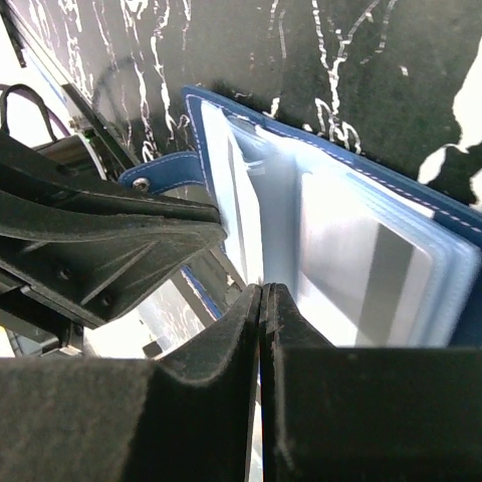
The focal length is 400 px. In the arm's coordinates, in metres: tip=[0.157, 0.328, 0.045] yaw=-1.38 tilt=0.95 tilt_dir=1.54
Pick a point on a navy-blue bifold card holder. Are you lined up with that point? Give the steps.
Navy-blue bifold card holder: pixel (388, 263)
Going straight down, the gripper lands at: (301, 269)
Error right in the image ≈ 0.039 m
Error up in the image ≈ 0.034 m
Image right, in the arm's axes = (cos(yaw), sin(yaw)) = (cos(-1.38), sin(-1.38)) = (0.190, -0.982)
Image up, in the arm's axes = (-sin(yaw), cos(yaw)) = (0.982, 0.190)
Move = error right × image right + error up × image up = 0.039 × (0.190, -0.982) + 0.034 × (0.982, 0.190) = (0.041, -0.032) m
Goal = tip + move = (0.157, 0.328) + (0.041, -0.032) = (0.198, 0.296) m
Distance to move = √(0.041² + (-0.032)²) = 0.052 m
Lined up (within 0.02 m)? 0.052 ≥ 0.02, so no
